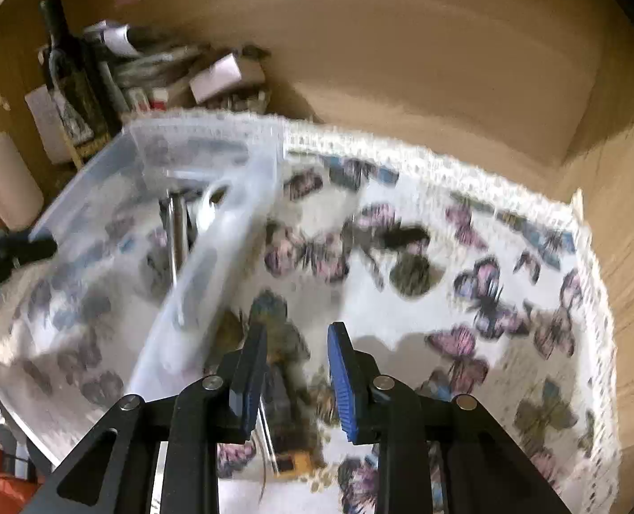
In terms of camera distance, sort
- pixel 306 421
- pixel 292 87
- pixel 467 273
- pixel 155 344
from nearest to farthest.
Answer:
pixel 155 344 → pixel 306 421 → pixel 467 273 → pixel 292 87

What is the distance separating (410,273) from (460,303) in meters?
0.05

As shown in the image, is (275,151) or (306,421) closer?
(306,421)

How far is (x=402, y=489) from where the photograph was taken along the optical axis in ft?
0.14

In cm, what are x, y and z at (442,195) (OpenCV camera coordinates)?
(13.1, -6.4, 26.2)

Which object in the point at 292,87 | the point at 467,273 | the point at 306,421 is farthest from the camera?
the point at 292,87

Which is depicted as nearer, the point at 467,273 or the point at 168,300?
the point at 168,300

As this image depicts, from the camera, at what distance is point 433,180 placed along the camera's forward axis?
0.897ft

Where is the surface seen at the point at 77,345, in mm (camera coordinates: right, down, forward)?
(-191, 71, 151)

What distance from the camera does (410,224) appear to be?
0.783 feet

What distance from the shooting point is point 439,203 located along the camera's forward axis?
0.839 feet

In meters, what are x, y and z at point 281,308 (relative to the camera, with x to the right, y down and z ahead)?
(-0.024, 0.035, 0.187)

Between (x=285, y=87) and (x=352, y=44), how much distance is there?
0.11 meters

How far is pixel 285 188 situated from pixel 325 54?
7.66 inches

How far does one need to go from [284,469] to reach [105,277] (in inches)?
8.23

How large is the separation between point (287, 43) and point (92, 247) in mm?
333

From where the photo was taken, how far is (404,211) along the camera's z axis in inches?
9.78

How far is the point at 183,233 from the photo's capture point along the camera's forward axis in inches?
7.12

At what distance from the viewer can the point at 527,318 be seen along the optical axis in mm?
185

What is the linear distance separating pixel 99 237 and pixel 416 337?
0.988 ft

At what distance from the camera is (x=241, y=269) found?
20.3 centimetres

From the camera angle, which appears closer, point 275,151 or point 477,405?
point 477,405

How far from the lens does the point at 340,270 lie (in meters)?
0.21
